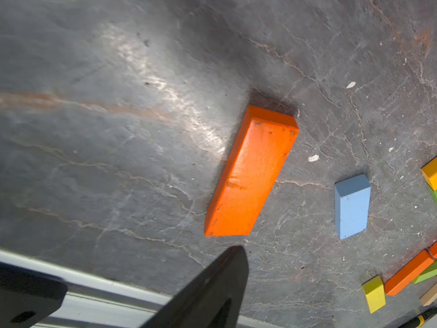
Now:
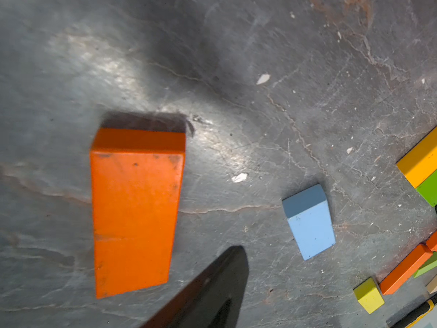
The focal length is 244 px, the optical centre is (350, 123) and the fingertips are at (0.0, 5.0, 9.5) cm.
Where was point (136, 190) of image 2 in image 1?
[263, 152]
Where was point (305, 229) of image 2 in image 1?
[350, 209]
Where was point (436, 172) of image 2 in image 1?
out of view
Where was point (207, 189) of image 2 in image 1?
[290, 163]
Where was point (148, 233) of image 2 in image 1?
[255, 188]
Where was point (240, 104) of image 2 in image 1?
[332, 101]
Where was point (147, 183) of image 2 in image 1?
[271, 148]
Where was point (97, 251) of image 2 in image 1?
[219, 197]
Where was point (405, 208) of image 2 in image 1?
[419, 210]
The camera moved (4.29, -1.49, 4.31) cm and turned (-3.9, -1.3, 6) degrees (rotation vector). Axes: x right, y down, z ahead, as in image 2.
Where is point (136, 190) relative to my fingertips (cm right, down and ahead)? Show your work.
Match in image 1: (263, 152)
Lens distortion: small
With the camera's turn undone = (263, 152) rotated by (3.9, 1.3, -6) degrees = (272, 144)
Shift in x = 272 - 136 = 136 px
Pixels from centre = 272 - 350 = -78 px
Depth = (focal length * move right - pixels from centre * move ahead) / shift = (244 * 4.29 - (-78) * 4.31) / 136 = (1046.76 - (-336.18)) / 136 = 1382.94 / 136 = 10.2 cm
Right of the camera = (x - centre x) * depth / focal length = (136 - 350) * 10.2 / 244 = -8.9 cm
Down from the camera = (y - centre y) * depth / focal length = (190 - 123) * 10.2 / 244 = 2.8 cm
From the fingertips = (right, down, depth) - fingertips = (-8.9, 2.8, 10.2) - (0.0, 5.0, 9.5) = (-8.9, -2.2, 0.7) cm
Between the fingers? no
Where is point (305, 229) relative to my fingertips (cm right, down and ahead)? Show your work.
Match in image 1: (350, 209)
Lens distortion: small
With the camera's turn undone = (350, 209) rotated by (3.9, 1.3, -6) degrees = (363, 190)
Shift in x = 363 - 305 = 58 px
Pixels from centre = 363 - 350 = 13 px
Depth = (focal length * move right - pixels from centre * move ahead) / shift = (244 * 4.29 - 13 * 4.31) / 58 = (1046.76 - 56.03) / 58 = 990.73 / 58 = 17.1 cm
Right of the camera: about -3.1 cm
Down from the camera: about 7.0 cm
From the fingertips = (right, down, depth) - fingertips = (-3.1, 7.0, 17.1) - (0.0, 5.0, 9.5) = (-3.1, 2.0, 7.6) cm
Between the fingers? no
